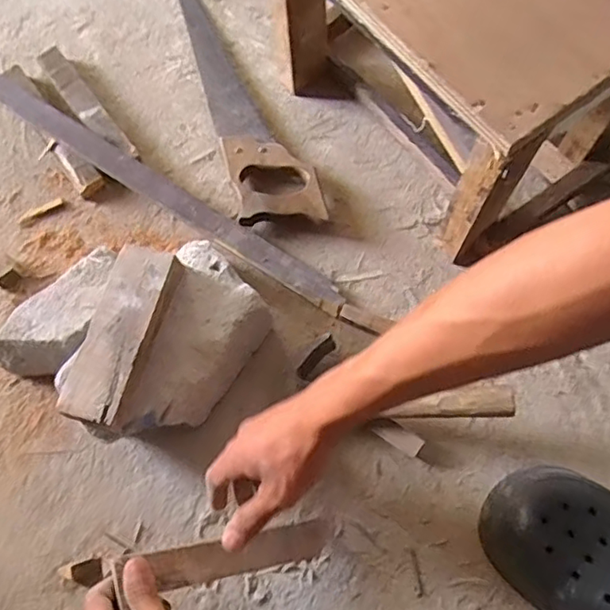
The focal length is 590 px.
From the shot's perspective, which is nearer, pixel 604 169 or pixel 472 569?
pixel 472 569

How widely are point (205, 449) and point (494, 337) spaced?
349mm

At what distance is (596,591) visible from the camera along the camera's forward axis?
0.47 meters

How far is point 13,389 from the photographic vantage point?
1.976 ft

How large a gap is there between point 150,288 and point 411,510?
0.32 m

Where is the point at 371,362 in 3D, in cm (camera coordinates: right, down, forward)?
(4.3, 3.8, 38.5)

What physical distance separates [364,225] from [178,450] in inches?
12.39

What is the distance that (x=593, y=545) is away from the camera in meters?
0.48

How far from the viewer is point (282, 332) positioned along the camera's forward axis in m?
0.63

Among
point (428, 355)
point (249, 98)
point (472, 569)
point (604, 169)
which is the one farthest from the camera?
point (249, 98)

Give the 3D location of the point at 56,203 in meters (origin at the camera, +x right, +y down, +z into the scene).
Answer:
(-0.286, -0.117, 0.677)

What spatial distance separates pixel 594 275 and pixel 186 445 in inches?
16.40

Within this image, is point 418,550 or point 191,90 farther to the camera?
point 191,90

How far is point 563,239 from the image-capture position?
298 millimetres

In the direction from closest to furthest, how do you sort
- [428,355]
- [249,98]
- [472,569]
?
[428,355], [472,569], [249,98]

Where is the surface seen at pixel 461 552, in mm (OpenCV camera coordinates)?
(143, 228, 543)

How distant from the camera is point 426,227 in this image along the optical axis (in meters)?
0.67

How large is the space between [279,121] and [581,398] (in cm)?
45.1

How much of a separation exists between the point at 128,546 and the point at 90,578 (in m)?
0.04

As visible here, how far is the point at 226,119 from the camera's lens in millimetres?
702

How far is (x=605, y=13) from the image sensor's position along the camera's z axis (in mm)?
488

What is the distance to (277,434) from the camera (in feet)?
1.41

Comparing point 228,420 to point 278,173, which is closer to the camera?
point 228,420
